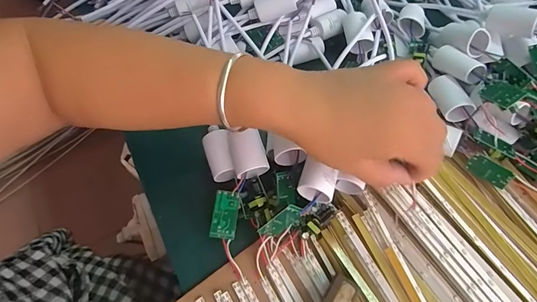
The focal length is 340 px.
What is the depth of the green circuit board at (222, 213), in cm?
29.3
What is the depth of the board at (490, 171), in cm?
31.1
